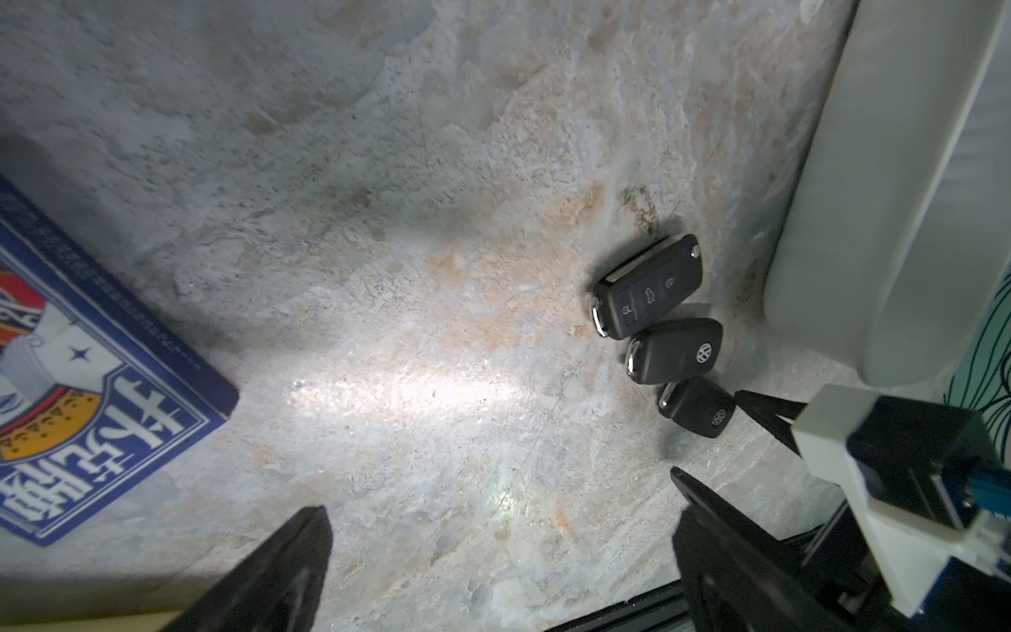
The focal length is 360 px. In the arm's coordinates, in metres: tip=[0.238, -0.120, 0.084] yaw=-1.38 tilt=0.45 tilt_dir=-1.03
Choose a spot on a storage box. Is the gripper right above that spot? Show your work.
Storage box: pixel (110, 396)
Spot straight below the gripper: (431, 388)
Offset right in the image ≈ -0.093 m
Offset up in the image ≈ 0.029 m, ignoring height (the point only appears below the landing spot because of the viewpoint)
Image right, in the arm's axes = (cos(yaw), sin(yaw)) = (cos(-1.38), sin(-1.38)) = (0.190, -0.982)
Image up, in the arm's axes = (-sin(yaw), cos(yaw)) = (0.982, 0.190)
Move = offset right * image right + offset up * image up = -0.093 * (0.190, -0.982) + 0.029 * (0.982, 0.190) = (0.011, 0.097) m
New position = tip + move = (0.238, -0.120) + (0.011, 0.097) = (0.249, -0.023) m
Length of the move = sqrt(0.011^2 + 0.097^2) = 0.098 m
Lined up (within 0.02 m)? 0.098 >= 0.02, so no
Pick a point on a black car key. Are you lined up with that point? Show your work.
Black car key: pixel (647, 286)
Spot straight below the gripper: (431, 388)
Offset right in the image ≈ 0.107 m
Offset up in the image ≈ 0.037 m
Image right, in the arm's axes = (cos(yaw), sin(yaw)) = (cos(-1.38), sin(-1.38)) = (0.190, -0.982)
Image up, in the arm's axes = (-sin(yaw), cos(yaw)) = (0.982, 0.190)
Move = offset right * image right + offset up * image up = 0.107 * (0.190, -0.982) + 0.037 * (0.982, 0.190) = (0.057, -0.098) m
New position = tip + move = (0.238, -0.120) + (0.057, -0.098) = (0.295, -0.218) m
Length of the move = sqrt(0.057^2 + (-0.098)^2) = 0.113 m
Lined up (within 0.02 m)? 0.113 >= 0.02, so no
